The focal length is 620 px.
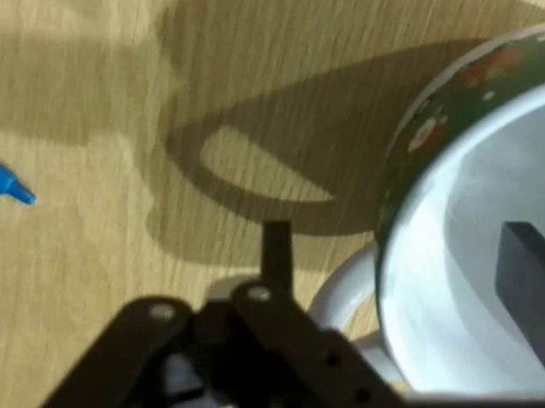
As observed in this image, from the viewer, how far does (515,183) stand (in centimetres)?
22.6

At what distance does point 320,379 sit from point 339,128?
14.7 cm

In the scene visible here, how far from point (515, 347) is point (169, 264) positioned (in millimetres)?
139

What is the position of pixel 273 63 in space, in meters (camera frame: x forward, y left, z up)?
(0.218, 0.000, 0.050)

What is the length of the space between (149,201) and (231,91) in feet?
0.191

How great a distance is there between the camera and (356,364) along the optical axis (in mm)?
95

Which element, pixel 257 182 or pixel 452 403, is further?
pixel 257 182

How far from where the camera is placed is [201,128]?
0.233 m

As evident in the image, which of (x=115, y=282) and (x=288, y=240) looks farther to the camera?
(x=115, y=282)

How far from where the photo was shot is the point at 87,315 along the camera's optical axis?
0.279 m

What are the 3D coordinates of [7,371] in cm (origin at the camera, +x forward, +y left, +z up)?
(29.9, 12.7, -8.0)

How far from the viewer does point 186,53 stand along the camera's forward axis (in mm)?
220

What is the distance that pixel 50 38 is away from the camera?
22.3cm

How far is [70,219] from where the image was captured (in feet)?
0.845

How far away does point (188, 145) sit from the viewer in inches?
9.31

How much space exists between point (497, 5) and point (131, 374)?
169 millimetres

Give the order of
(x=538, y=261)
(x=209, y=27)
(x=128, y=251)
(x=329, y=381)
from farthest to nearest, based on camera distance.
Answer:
(x=128, y=251)
(x=209, y=27)
(x=538, y=261)
(x=329, y=381)

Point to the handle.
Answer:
[345,292]
